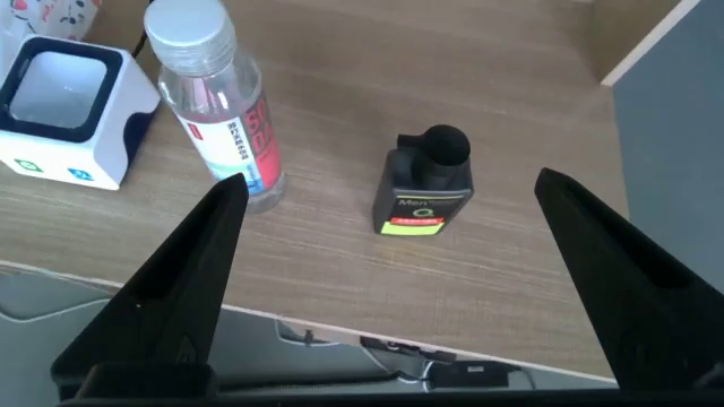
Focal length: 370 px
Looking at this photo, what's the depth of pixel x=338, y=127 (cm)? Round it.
36 centimeters.
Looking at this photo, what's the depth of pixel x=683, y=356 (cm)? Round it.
7 centimeters.
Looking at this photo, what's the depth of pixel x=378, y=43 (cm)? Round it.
40 centimeters.
